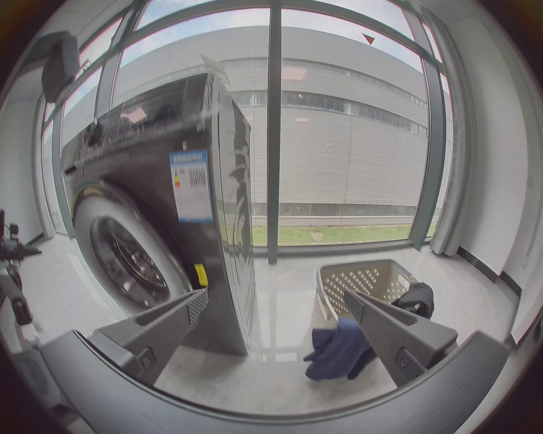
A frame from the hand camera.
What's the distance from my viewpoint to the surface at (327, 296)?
55.5 cm

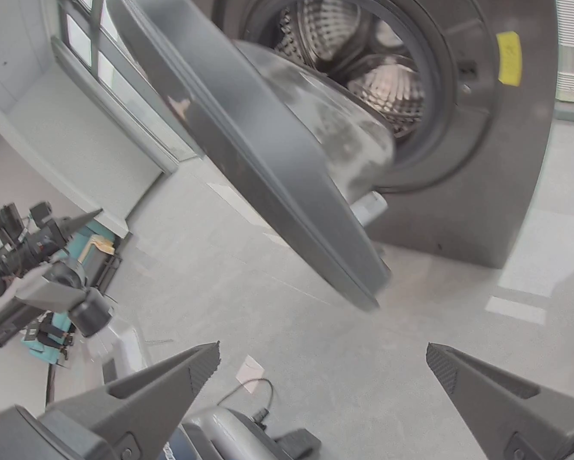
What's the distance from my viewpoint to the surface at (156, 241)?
187.2 cm

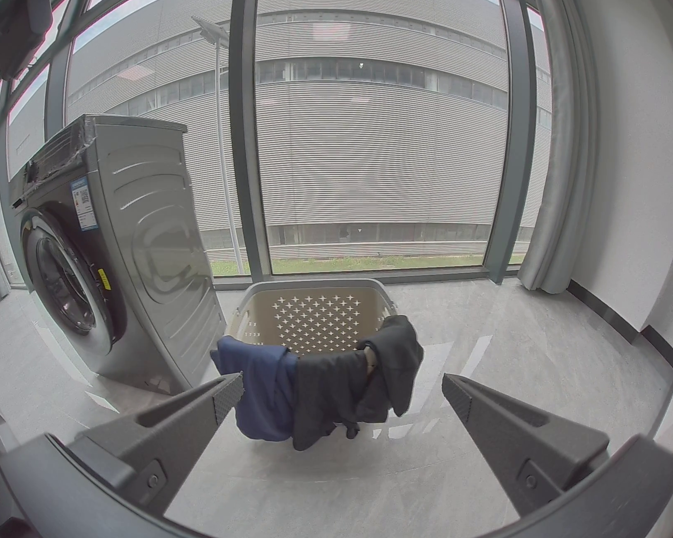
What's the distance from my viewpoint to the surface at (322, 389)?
38.8 cm

